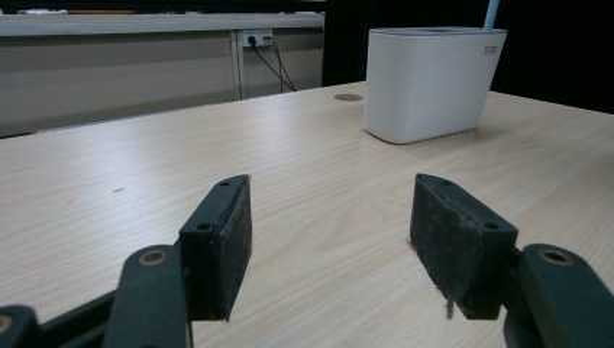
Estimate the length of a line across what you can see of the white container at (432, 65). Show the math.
True size ≈ 14.5 cm
Opposite edges: (367, 85), (490, 85)
Size in pixels = 490 − 367 = 123 px
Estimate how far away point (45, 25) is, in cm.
109.6
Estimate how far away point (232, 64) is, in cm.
160.6
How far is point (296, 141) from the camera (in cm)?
35.1
